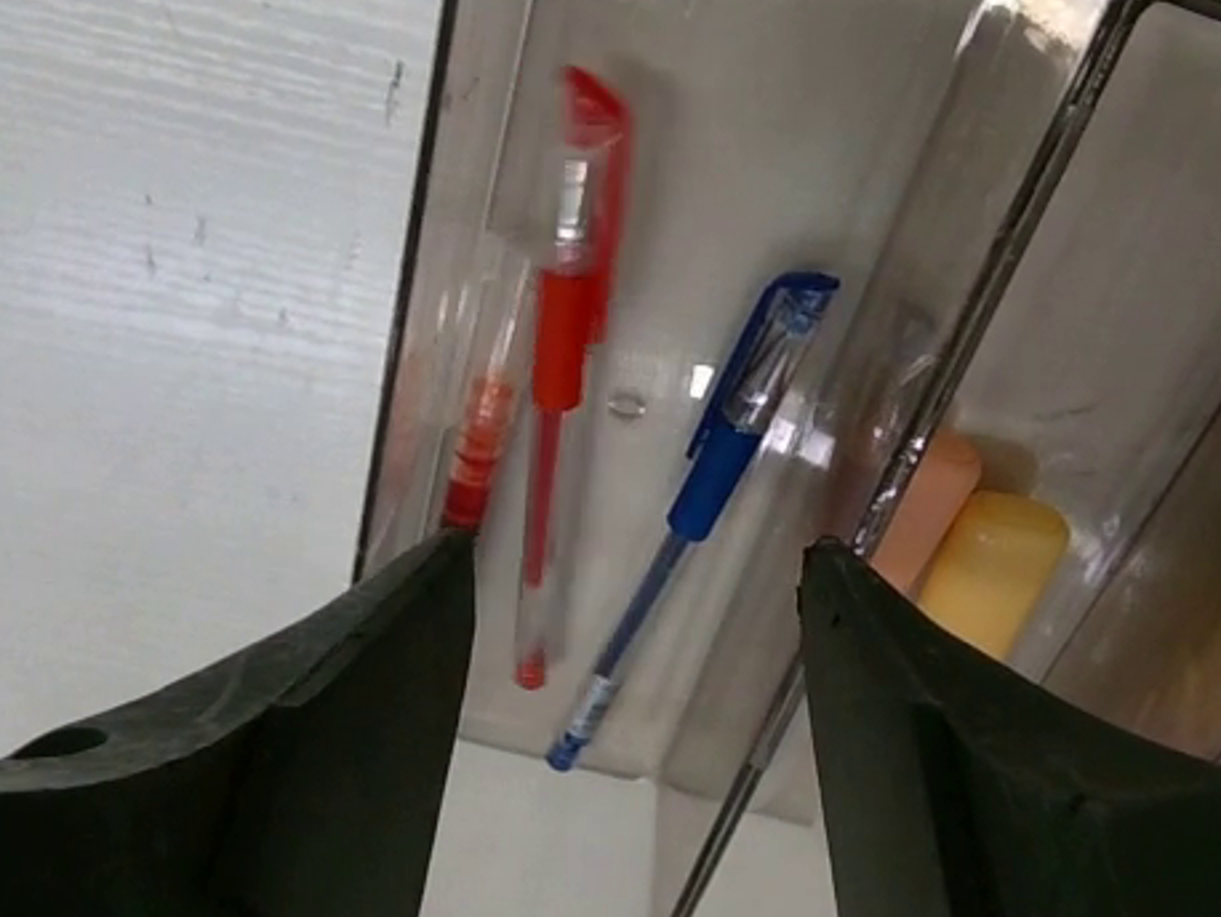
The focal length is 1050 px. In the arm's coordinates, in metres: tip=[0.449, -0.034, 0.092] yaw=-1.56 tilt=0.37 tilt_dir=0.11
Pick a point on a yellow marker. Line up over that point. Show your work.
Yellow marker: pixel (998, 569)
Spot straight below the gripper: (661, 341)
Error right in the image ≈ 0.071 m
Error up in the image ≈ -0.042 m
Image right, in the arm's axes = (cos(yaw), sin(yaw)) = (cos(-1.56), sin(-1.56)) = (0.011, -1.000)
Image up, in the arm's axes = (-sin(yaw), cos(yaw)) = (1.000, 0.011)
Move = error right × image right + error up × image up = 0.071 × (0.011, -1.000) + (-0.042) × (1.000, 0.011) = (-0.041, -0.071) m
Goal = tip + move = (0.449, -0.034) + (-0.041, -0.071) = (0.408, -0.105) m
Length of the move = √((-0.041)² + (-0.071)²) = 0.082 m
Lined up already (within 0.02 m)? 0.082 ≥ 0.02, so no
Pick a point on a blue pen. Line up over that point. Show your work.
Blue pen: pixel (718, 454)
Spot straight below the gripper: (661, 341)
Error right in the image ≈ 0.013 m
Error up in the image ≈ -0.022 m
Image right, in the arm's axes = (cos(yaw), sin(yaw)) = (cos(-1.56), sin(-1.56)) = (0.011, -1.000)
Image up, in the arm's axes = (-sin(yaw), cos(yaw)) = (1.000, 0.011)
Move = error right × image right + error up × image up = 0.013 × (0.011, -1.000) + (-0.022) × (1.000, 0.011) = (-0.022, -0.013) m
Goal = tip + move = (0.449, -0.034) + (-0.022, -0.013) = (0.427, -0.047) m
Length of the move = √((-0.022)² + (-0.013)²) = 0.026 m
Lined up already (within 0.02 m)? 0.026 ≥ 0.02, so no
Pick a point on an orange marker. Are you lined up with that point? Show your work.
Orange marker: pixel (929, 513)
Spot straight below the gripper: (661, 341)
Error right in the image ≈ 0.056 m
Error up in the image ≈ -0.030 m
Image right, in the arm's axes = (cos(yaw), sin(yaw)) = (cos(-1.56), sin(-1.56)) = (0.011, -1.000)
Image up, in the arm's axes = (-sin(yaw), cos(yaw)) = (1.000, 0.011)
Move = error right × image right + error up × image up = 0.056 × (0.011, -1.000) + (-0.030) × (1.000, 0.011) = (-0.029, -0.056) m
Goal = tip + move = (0.449, -0.034) + (-0.029, -0.056) = (0.420, -0.090) m
Length of the move = √((-0.029)² + (-0.056)²) = 0.063 m
Lined up (within 0.02 m)? 0.063 ≥ 0.02, so no
